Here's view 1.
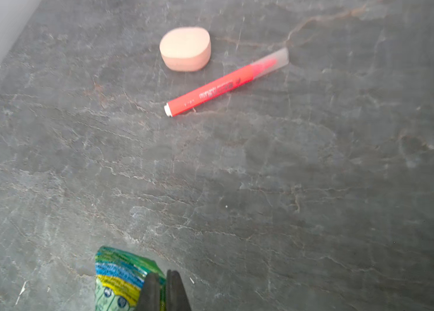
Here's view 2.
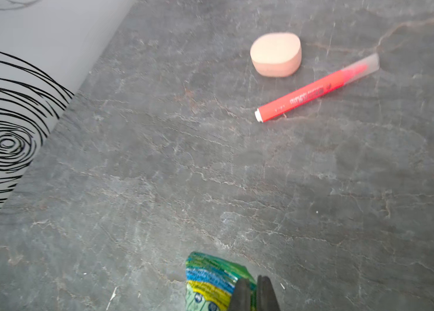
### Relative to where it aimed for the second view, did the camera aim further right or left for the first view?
right

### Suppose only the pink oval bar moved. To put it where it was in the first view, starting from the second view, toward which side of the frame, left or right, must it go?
left

